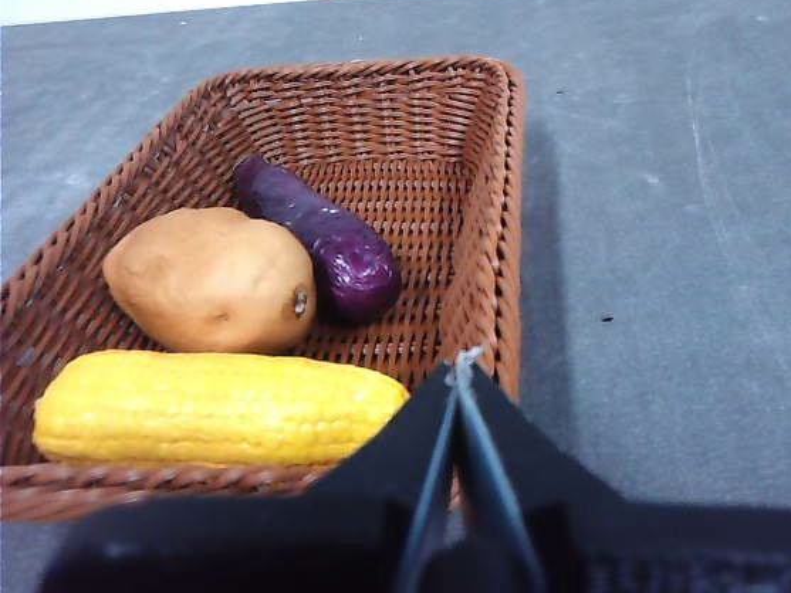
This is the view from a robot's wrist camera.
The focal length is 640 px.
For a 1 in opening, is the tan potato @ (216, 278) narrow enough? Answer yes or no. No.
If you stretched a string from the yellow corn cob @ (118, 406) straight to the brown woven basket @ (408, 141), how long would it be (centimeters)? Close to 22.9 cm.
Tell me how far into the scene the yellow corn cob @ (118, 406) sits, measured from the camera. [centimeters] 20.5 cm, roughly.
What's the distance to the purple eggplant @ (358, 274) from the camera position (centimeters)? It's roughly 25.8 cm from the lens.
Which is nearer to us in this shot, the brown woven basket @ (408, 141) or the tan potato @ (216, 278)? The tan potato sits closer.
